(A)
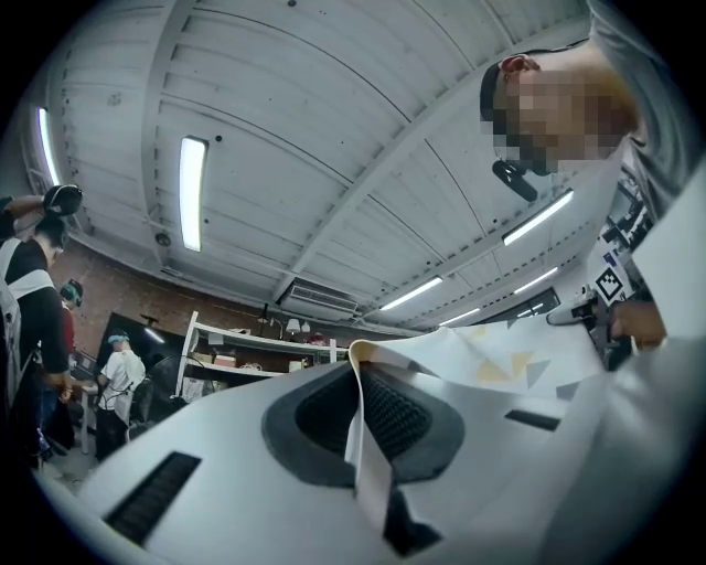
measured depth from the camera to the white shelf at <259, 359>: 2.25 m.
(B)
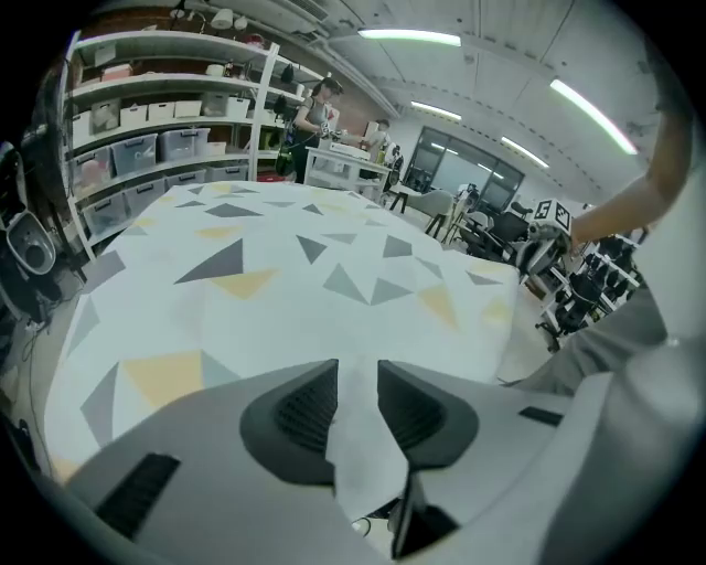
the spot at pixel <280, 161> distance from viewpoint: 1.56 m.
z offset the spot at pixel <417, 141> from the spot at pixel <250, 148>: 2.85 m.
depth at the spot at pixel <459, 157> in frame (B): 4.01 m.
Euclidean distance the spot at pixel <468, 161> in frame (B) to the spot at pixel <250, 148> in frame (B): 5.79 m.
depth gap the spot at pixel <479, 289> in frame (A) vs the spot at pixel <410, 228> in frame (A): 1.62 m.
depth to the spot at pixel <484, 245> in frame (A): 2.10 m.
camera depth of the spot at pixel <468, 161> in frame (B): 3.94 m.
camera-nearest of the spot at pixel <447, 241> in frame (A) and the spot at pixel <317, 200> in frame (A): The spot at pixel <317, 200> in frame (A).
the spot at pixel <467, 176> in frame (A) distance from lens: 1.37 m.
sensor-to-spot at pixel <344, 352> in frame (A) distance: 2.69 m.
